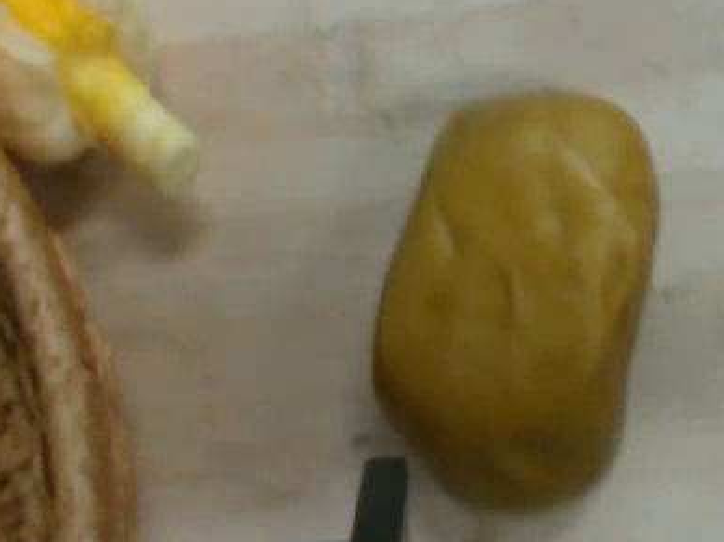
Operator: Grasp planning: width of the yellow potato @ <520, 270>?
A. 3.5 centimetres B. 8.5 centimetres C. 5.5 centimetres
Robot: C.
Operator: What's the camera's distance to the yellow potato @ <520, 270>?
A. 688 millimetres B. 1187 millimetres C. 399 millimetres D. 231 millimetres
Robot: D.
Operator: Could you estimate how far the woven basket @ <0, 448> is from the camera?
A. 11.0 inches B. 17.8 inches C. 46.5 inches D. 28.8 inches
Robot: A.
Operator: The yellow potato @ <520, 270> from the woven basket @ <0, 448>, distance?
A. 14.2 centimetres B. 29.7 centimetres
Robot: A.
